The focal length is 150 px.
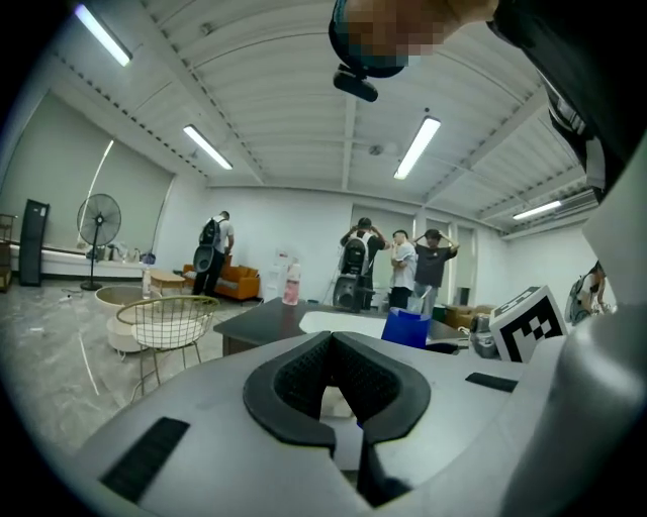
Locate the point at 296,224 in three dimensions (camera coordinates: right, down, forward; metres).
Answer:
(-0.632, -0.728, 3.253)

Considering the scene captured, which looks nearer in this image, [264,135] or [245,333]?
[245,333]

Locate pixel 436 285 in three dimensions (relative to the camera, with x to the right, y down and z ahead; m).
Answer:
(1.436, 0.357, 1.714)

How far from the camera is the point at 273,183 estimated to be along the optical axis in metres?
3.324

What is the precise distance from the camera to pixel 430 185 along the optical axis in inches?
98.05

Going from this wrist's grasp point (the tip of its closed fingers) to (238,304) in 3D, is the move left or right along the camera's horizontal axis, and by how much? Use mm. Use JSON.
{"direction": "left", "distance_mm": 1503}

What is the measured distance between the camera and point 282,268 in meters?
2.853

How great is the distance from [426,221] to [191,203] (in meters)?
5.760

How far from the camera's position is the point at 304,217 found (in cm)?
326.2

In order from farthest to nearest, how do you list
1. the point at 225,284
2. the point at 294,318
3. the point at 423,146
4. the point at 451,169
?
1. the point at 225,284
2. the point at 451,169
3. the point at 423,146
4. the point at 294,318

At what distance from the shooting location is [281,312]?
0.532m

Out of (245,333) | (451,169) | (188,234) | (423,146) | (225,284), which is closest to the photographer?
(245,333)

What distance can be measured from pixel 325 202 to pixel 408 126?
2.179 m

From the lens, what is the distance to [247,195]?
11.217ft

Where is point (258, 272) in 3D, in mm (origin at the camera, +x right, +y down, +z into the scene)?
(-1468, 312, 3156)

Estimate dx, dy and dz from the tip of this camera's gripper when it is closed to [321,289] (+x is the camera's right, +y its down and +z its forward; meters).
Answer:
(-0.082, 0.588, 2.945)

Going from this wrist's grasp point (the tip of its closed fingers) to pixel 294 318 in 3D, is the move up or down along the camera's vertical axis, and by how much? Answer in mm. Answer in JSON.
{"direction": "down", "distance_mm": 160}

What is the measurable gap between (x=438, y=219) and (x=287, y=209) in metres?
3.539

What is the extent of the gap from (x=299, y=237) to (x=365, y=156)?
79.46 inches

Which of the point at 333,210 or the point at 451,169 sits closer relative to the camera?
the point at 451,169

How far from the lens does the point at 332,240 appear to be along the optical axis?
124.79 inches

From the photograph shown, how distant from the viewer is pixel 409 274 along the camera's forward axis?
1.800m

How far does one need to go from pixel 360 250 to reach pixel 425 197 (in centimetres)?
256.1

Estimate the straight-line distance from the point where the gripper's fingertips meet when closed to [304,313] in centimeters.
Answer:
51.7

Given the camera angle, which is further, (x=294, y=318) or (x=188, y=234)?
(x=188, y=234)

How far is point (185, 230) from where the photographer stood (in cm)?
298.8

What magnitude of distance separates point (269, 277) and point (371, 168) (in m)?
2.804
